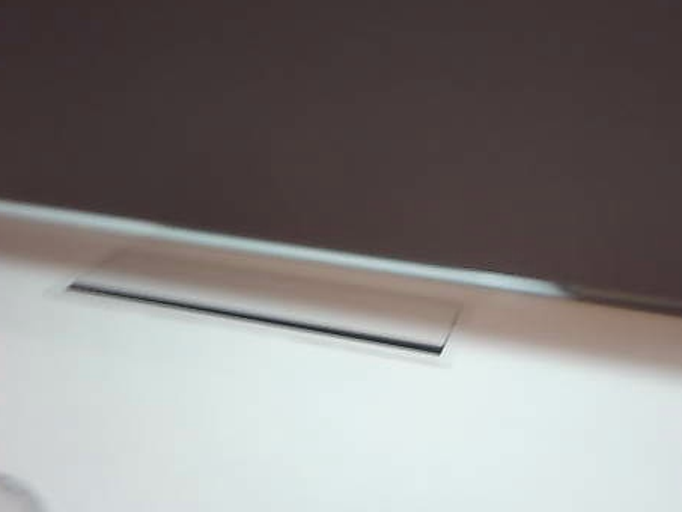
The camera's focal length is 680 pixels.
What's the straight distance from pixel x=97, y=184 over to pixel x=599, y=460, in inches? 23.4 inches.
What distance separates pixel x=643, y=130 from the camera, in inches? 22.3 inches.
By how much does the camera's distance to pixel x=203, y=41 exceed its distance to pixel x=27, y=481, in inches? 8.5 inches.
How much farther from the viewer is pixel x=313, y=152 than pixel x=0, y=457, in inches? 8.2 inches.
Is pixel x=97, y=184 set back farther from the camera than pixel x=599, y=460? Yes.
